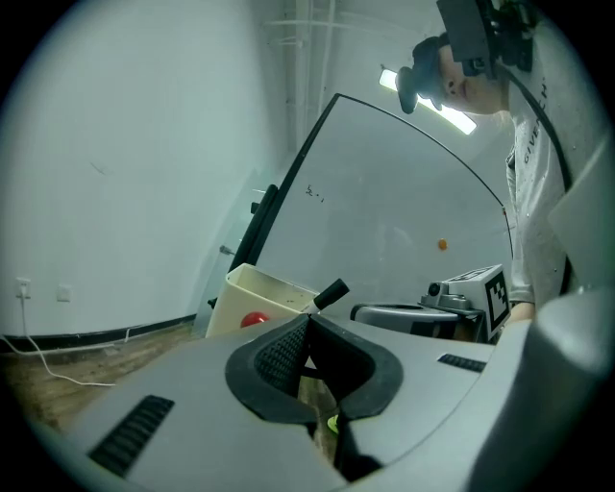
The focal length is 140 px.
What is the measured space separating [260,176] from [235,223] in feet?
2.945

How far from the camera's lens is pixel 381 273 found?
30.2 cm

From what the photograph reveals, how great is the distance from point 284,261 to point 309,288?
0.071 metres

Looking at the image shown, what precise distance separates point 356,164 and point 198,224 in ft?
5.508

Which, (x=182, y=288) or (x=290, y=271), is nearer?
(x=290, y=271)

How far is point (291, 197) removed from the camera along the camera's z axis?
1.028ft

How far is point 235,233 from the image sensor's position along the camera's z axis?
204.7 centimetres

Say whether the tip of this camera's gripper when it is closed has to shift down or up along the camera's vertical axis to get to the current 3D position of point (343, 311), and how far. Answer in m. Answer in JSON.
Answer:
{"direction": "down", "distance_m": 0.082}

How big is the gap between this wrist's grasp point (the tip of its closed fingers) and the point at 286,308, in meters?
0.063

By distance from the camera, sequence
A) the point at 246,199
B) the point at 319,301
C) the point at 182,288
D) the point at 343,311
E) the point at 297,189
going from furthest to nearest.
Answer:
the point at 246,199
the point at 182,288
the point at 297,189
the point at 343,311
the point at 319,301

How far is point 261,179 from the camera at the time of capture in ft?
7.516

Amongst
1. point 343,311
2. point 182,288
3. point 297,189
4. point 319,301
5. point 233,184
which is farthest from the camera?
point 233,184

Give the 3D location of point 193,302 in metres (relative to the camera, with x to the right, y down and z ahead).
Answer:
(-1.526, 0.776, 1.577)

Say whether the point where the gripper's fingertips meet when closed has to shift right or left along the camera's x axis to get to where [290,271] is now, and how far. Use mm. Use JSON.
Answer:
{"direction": "left", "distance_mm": 41}

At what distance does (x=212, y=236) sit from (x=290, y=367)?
1998mm

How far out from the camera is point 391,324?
0.113 metres

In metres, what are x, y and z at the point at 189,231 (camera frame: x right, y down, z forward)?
(-1.243, -0.142, 1.284)

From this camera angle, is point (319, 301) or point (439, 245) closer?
point (319, 301)

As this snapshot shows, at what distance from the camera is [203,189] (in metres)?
1.284

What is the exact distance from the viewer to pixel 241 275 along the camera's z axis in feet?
0.697

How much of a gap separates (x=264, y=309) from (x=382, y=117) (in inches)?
31.55

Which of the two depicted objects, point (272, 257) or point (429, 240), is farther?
point (429, 240)

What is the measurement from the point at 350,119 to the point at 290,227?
18.92 inches

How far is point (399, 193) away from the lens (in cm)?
36.3

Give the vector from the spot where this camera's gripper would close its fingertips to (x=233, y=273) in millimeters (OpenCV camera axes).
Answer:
(-110, -14, 74)

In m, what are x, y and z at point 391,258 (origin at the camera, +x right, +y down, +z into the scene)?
(0.198, 0.034, 0.313)

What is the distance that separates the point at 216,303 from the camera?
0.160m
